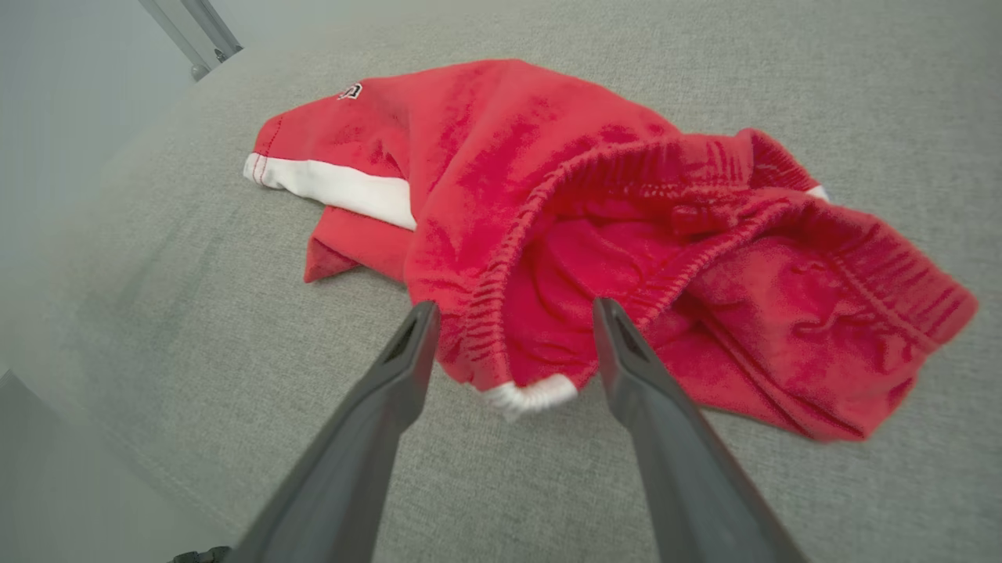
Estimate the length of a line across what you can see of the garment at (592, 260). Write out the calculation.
Physical size: about 35.2 cm
Edges: (247, 160), (924, 358)
Apparent size = sqrt((924 - 247)^2 + (358 - 160)^2) = 705 px
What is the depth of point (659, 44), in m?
0.252
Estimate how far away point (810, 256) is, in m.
0.114
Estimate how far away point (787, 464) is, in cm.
12.1
